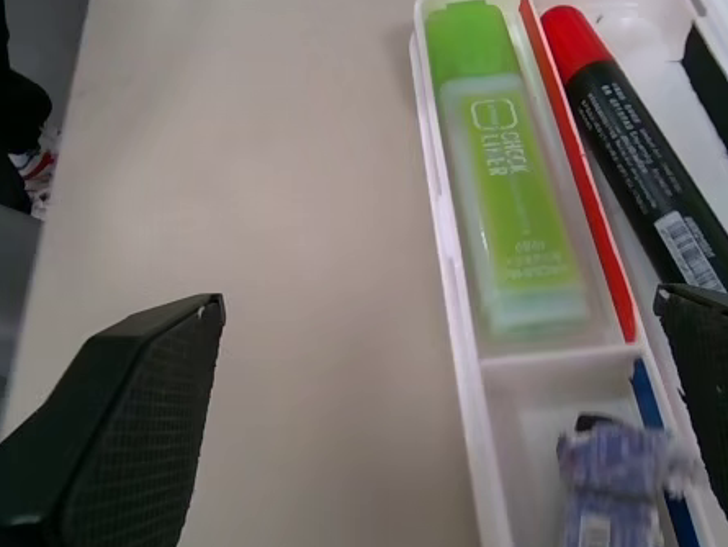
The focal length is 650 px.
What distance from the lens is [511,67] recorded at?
0.647 feet

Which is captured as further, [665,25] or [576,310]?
[665,25]

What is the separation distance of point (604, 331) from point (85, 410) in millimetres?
129

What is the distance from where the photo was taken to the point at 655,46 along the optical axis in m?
0.22

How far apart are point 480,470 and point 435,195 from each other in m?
0.08

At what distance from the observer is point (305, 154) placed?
8.27 inches

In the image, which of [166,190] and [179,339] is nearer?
[179,339]

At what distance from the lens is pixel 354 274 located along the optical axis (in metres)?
0.19

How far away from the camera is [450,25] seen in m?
0.21

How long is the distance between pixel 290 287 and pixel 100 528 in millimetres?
125

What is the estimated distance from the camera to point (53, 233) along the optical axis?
0.20 meters

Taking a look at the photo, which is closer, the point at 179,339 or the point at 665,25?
the point at 179,339

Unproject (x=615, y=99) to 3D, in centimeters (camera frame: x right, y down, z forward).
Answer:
(7.3, -5.1, 18.1)

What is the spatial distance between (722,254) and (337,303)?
10.1 cm

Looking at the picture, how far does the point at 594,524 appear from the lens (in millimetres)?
129

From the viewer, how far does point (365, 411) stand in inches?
6.48

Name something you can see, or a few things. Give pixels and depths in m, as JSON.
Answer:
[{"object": "small clip", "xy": [611, 518], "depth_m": 0.129}]

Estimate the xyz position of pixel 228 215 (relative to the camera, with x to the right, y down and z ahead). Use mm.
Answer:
(-42, -18, 200)
